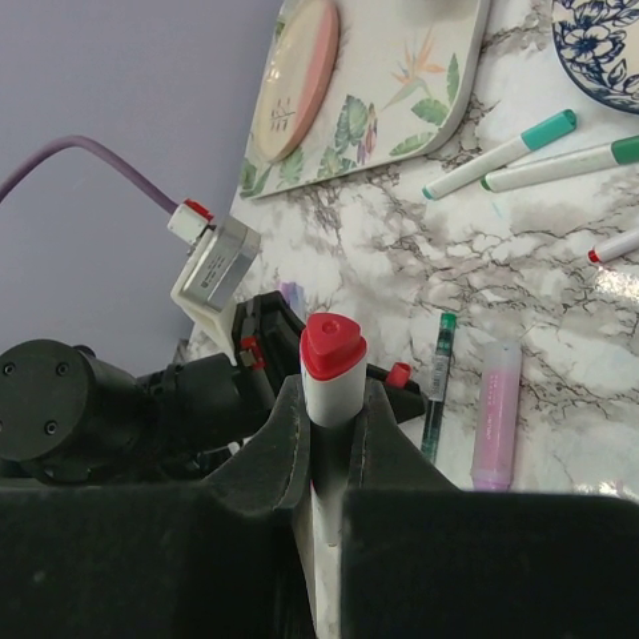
how wide the small red cap near 334,346 is? Give it in m. Answer in a sentence. My estimate is 0.012m.
Identify whichever of the small red cap near 334,346 and the lilac highlighter lies farther from the camera. Tell me briefly. The lilac highlighter.
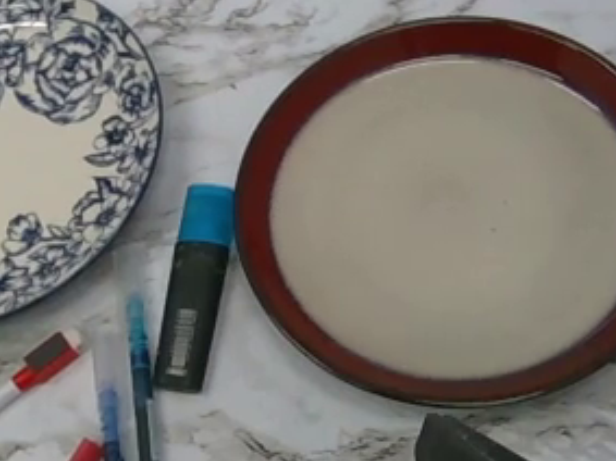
how wide the black highlighter is? Give it in m. Answer in a sentence. My estimate is 0.027m.
